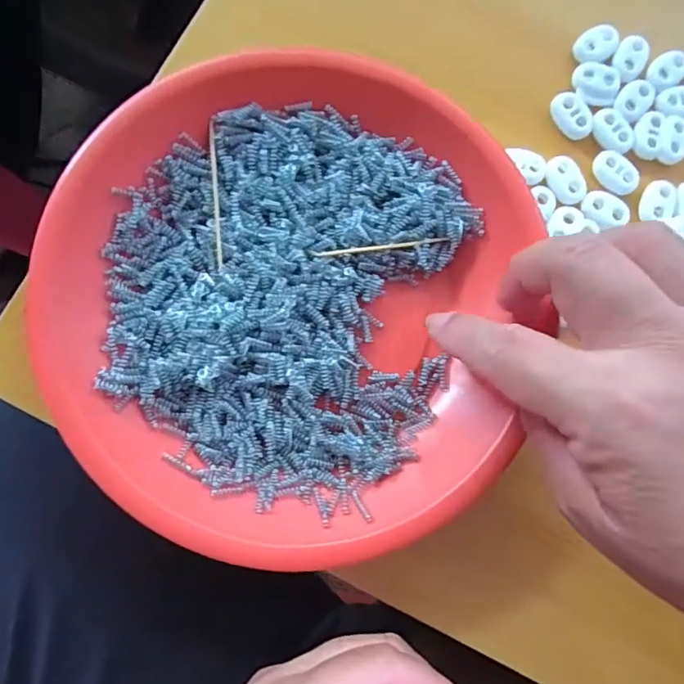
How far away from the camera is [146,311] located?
200 millimetres

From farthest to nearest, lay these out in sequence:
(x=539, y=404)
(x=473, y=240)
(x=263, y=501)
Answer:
1. (x=473, y=240)
2. (x=263, y=501)
3. (x=539, y=404)

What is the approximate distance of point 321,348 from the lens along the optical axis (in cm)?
20.6

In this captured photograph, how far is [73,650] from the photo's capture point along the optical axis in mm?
245

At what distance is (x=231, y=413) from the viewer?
20.2cm

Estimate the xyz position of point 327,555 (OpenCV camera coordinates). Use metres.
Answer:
(-0.005, 0.077, 0.184)

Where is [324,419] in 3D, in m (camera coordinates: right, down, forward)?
(-0.007, 0.031, 0.205)

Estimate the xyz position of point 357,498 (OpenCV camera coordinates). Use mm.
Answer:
(6, 61, 197)

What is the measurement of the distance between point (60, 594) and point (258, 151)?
225 millimetres

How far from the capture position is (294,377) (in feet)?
0.662

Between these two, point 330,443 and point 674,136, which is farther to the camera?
point 674,136

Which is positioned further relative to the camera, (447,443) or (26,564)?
(26,564)

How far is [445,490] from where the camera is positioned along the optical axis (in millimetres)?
192

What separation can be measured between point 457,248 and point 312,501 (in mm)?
120

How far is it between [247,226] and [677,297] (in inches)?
5.95

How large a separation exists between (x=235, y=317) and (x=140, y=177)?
0.067 meters

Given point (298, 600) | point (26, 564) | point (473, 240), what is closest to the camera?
point (473, 240)

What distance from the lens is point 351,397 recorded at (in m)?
0.209

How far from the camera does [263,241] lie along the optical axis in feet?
0.678

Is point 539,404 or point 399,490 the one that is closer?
point 539,404

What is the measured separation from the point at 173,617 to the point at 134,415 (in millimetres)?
143

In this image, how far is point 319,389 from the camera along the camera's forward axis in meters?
0.205

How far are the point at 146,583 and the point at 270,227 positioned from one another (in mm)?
197
